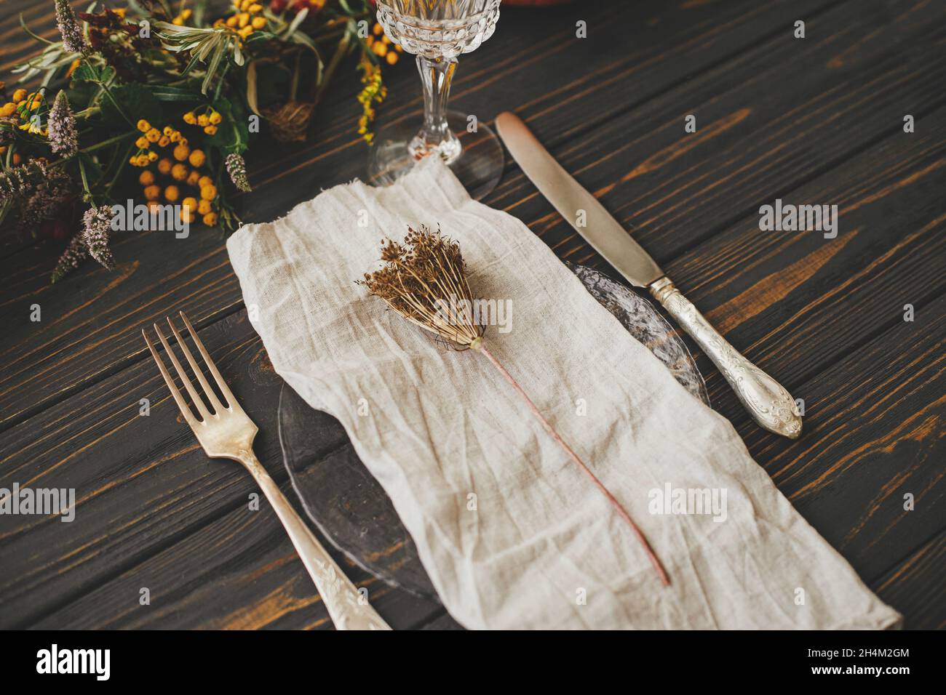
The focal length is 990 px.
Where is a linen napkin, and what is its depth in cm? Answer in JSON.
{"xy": [506, 456], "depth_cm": 42.4}
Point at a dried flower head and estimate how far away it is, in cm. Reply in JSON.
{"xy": [425, 304], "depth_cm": 45.5}
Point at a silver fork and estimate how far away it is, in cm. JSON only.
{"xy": [237, 447], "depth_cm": 45.1}
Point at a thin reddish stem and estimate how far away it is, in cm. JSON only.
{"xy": [582, 466], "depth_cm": 42.1}
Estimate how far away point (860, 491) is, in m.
0.448
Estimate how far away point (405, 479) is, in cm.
41.0
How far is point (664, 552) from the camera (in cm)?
40.2
